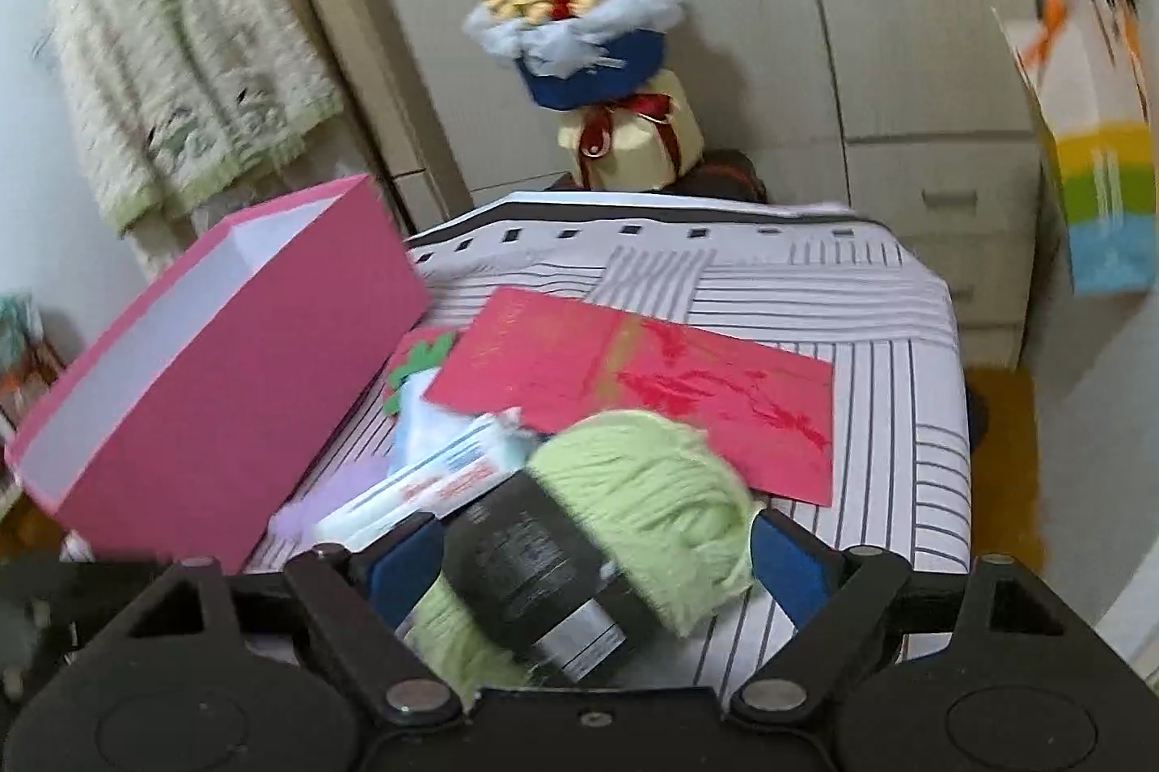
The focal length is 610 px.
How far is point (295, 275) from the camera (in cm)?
31.7
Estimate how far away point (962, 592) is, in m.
0.076
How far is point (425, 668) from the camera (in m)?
0.061
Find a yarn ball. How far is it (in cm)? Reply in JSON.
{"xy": [640, 480], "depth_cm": 17.2}
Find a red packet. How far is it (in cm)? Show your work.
Location: (546, 356)
Edges: (463, 338), (831, 436)
Size in the image = √((831 − 463)² + (436 − 338)²) = 381 px
Physical size ≈ 17.3 cm
Depth = focal length × physical size ÷ size in the image = 610 × 17.3 ÷ 381 = 27.7 cm
